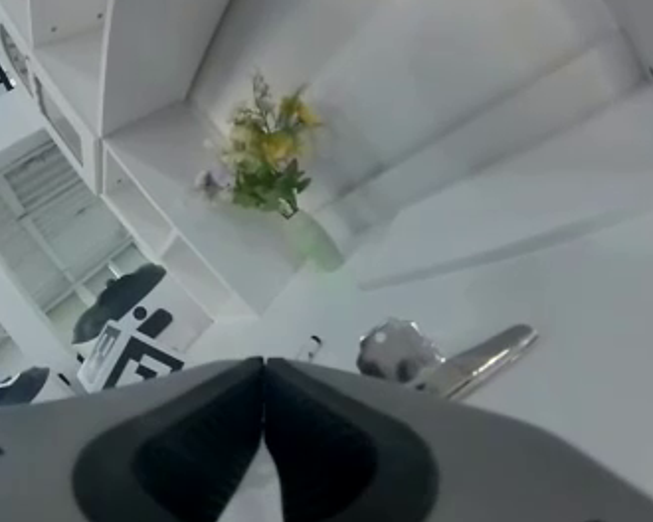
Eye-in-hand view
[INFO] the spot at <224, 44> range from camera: 19 in
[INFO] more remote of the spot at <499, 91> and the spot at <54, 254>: The spot at <54, 254>
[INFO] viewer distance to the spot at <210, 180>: 19 in
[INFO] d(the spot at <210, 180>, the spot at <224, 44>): 11 in
